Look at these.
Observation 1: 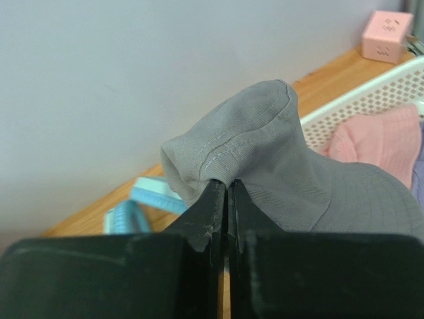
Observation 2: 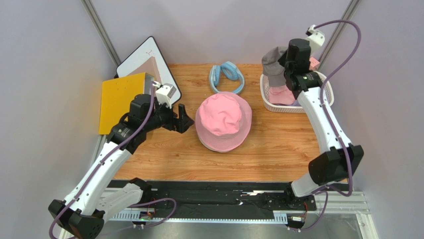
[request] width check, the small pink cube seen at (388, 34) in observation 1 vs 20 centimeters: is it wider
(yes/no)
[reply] No.
